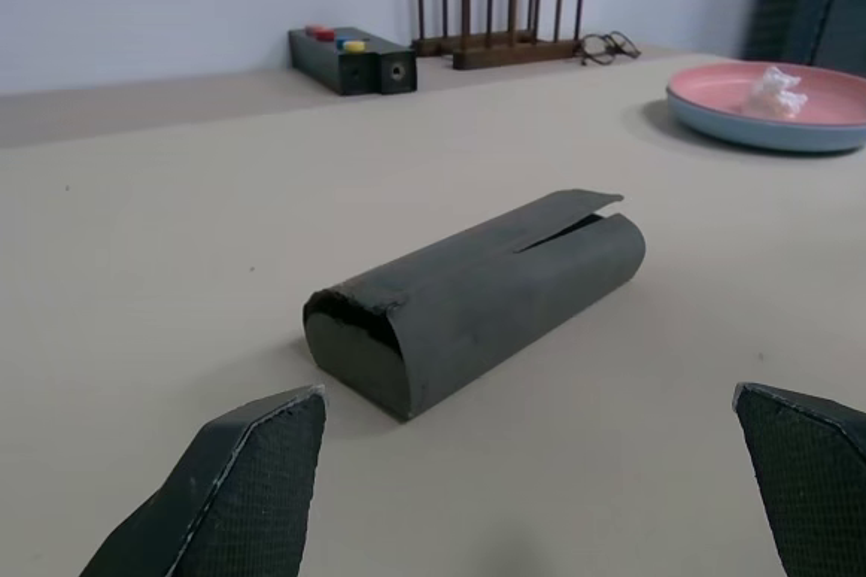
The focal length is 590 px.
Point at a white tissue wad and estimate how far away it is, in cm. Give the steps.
Location: (769, 99)
Opposite edges: (753, 86), (801, 108)
Span in pixels = √((801 - 753)² + (108 - 86)²) = 53 px
Physical span ≈ 4.3 cm
Distance from the camera = focal length · physical span / span in pixels = 590 · 4.3 / 53 = 47.9 cm
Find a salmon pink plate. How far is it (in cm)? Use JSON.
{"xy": [850, 109], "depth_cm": 52.3}
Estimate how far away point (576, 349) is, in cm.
24.0
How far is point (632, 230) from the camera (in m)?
0.279
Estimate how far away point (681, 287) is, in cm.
28.5
